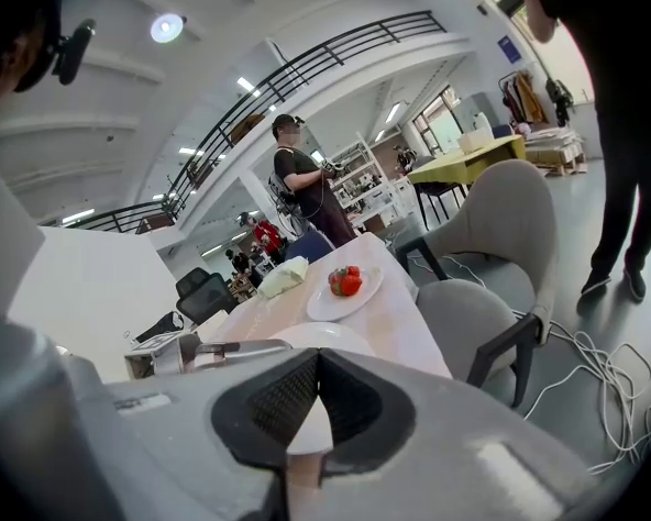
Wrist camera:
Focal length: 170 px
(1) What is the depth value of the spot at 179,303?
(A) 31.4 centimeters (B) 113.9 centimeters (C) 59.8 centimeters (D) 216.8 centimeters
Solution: B
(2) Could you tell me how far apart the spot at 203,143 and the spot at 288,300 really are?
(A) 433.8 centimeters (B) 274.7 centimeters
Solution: A
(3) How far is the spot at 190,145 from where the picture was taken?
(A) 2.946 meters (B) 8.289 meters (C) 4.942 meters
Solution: A
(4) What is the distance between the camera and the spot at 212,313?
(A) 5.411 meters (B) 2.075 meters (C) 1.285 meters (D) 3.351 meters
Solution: C
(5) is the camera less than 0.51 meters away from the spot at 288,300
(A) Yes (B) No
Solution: A
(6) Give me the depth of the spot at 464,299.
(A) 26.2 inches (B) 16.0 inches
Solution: B
